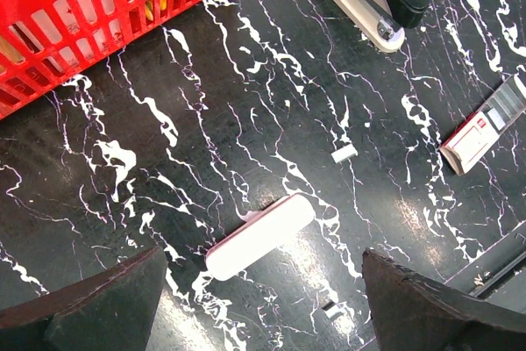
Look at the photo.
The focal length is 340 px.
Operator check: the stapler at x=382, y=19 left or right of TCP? right
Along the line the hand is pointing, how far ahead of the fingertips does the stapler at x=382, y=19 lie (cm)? 31.2
